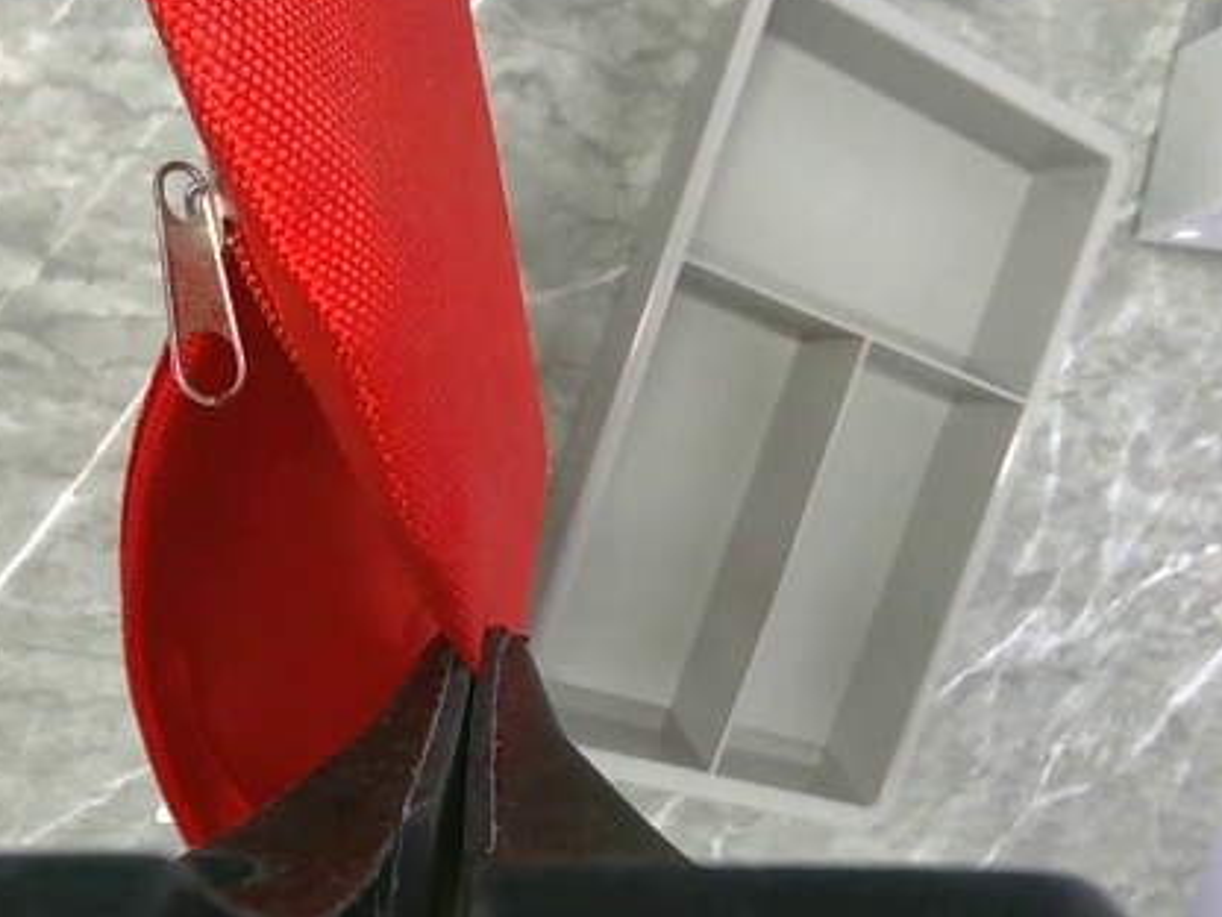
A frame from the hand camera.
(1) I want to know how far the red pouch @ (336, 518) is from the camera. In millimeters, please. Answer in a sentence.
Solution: The red pouch @ (336, 518) has a depth from the camera of 168 millimeters.
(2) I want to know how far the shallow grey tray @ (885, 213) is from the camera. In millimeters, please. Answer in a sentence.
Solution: The shallow grey tray @ (885, 213) has a depth from the camera of 373 millimeters.
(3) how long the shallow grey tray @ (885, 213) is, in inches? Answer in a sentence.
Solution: Physically, the shallow grey tray @ (885, 213) is about 9.2 inches in length.
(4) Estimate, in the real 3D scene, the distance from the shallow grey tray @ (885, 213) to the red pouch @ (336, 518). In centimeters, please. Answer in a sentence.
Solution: The shallow grey tray @ (885, 213) and the red pouch @ (336, 518) are 27.0 centimeters apart.
